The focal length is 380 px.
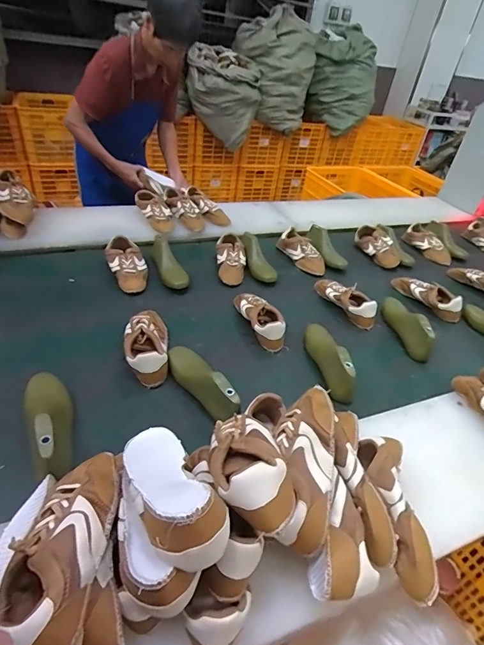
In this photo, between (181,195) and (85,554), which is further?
(181,195)

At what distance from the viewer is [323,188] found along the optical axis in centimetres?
214.1

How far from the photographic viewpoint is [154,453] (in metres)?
0.501

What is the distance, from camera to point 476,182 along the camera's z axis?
1779 millimetres

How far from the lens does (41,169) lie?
2379mm

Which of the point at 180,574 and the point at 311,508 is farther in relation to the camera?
the point at 311,508

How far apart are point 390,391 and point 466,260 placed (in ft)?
2.972

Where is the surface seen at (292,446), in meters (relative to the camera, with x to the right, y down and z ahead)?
(0.072, 0.177, 0.546)

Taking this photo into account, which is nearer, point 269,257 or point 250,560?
point 250,560

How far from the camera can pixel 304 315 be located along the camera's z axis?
3.539 feet

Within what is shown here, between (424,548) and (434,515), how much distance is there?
14.4 cm

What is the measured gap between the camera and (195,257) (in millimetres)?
1225

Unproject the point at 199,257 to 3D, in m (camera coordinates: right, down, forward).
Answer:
(-0.136, -0.209, 1.223)

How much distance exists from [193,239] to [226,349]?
0.493 m

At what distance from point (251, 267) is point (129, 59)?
0.942 meters

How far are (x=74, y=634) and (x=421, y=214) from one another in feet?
6.138

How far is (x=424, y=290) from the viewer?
1.167m

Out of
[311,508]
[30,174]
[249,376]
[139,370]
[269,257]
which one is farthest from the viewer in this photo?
[30,174]

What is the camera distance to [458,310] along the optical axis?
110.8 cm

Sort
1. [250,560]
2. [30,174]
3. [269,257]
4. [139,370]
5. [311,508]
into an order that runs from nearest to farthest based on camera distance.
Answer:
[250,560]
[311,508]
[139,370]
[269,257]
[30,174]

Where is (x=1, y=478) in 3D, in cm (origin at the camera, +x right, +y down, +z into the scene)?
(-38.6, 25.1, 61.5)

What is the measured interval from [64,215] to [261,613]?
111.9 centimetres

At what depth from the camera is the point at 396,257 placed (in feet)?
4.386
